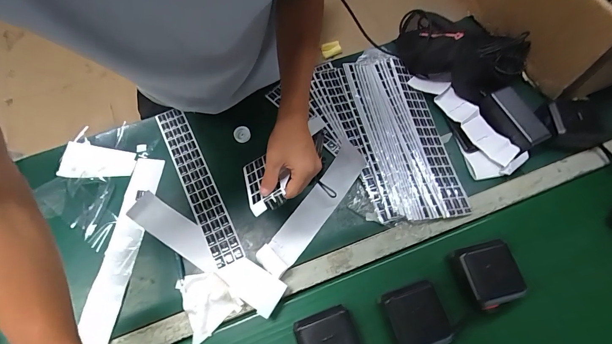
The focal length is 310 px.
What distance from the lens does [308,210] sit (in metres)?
0.582

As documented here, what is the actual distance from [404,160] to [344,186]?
125 mm

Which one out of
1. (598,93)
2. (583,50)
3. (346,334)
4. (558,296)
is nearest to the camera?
(346,334)

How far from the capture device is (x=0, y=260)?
0.311 meters

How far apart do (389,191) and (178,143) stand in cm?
42.9

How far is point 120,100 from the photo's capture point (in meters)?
1.603

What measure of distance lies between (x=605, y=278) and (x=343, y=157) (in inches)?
25.27

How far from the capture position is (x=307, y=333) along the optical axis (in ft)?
1.542

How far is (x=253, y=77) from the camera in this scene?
571 millimetres

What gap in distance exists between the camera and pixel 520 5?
1.990ft

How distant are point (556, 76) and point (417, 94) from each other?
241 millimetres

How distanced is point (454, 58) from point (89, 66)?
1680 mm

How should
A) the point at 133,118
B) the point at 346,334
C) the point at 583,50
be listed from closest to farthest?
the point at 346,334, the point at 583,50, the point at 133,118

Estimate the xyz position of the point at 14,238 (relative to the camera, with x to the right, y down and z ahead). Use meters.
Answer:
(-0.298, 0.068, 0.318)

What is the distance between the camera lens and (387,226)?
560 mm

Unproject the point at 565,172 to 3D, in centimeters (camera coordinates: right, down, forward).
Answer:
(49.3, 0.1, 59.3)

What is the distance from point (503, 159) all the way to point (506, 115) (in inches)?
3.22

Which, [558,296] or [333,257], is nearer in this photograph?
[333,257]

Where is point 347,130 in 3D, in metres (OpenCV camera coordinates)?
(0.083, -0.084, 0.630)

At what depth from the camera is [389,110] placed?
0.638 metres

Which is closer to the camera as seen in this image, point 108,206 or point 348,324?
point 348,324

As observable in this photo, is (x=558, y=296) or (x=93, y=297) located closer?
(x=93, y=297)

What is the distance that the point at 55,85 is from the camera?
57.90 inches
